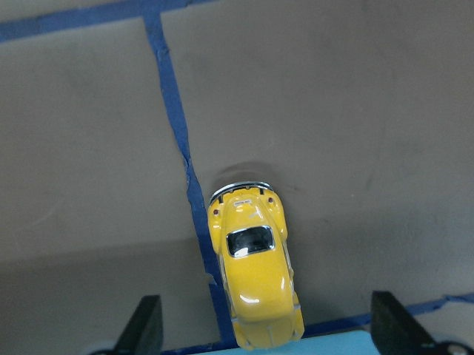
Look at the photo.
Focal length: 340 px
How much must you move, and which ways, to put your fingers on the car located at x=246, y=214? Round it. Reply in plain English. Along the gripper's own axes, the car located at x=246, y=214 is offset from the fingertips by 1 cm to the left, 3 cm up and 5 cm forward.
